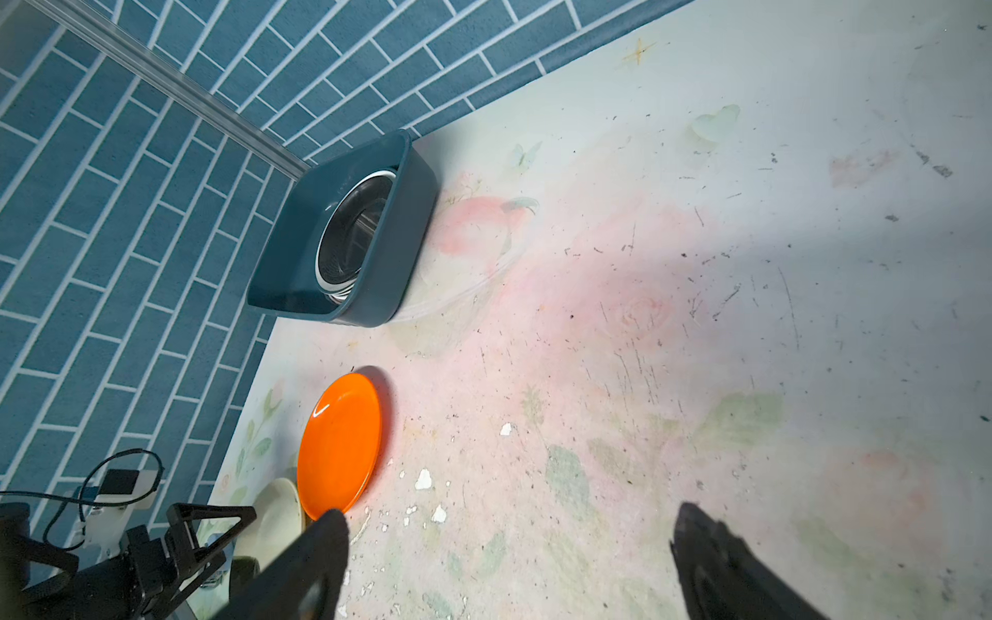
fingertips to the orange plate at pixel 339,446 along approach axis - 0.250 meters
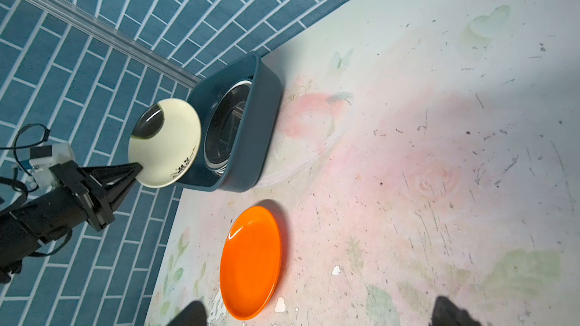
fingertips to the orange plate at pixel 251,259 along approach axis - 0.228 meters
